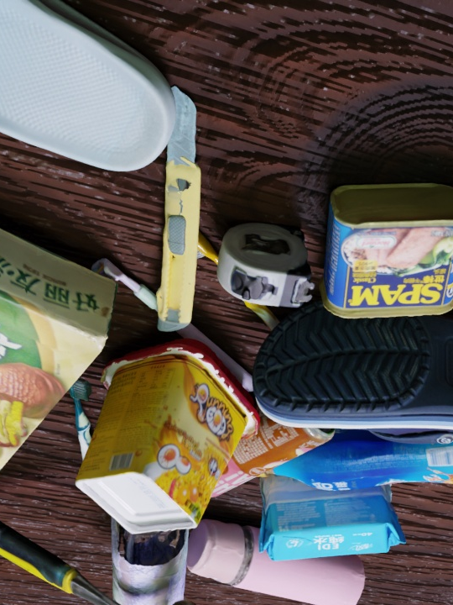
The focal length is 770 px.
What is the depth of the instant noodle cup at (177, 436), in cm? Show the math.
Opposite edges: (167, 342), (166, 530)
Real size ≈ 15.2 cm
Apparent size = sqrt((167 - 166)^2 + (530 - 342)^2) = 188 px
Distance = focal length * real size / apparent size = 770 * 15.2 / 188 = 62.3 cm
